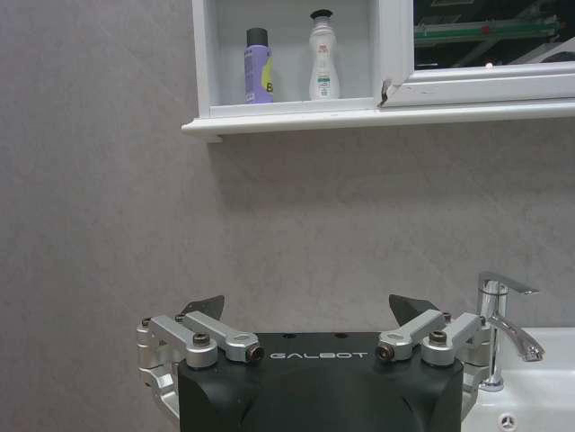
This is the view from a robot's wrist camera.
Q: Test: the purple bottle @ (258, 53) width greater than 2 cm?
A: yes
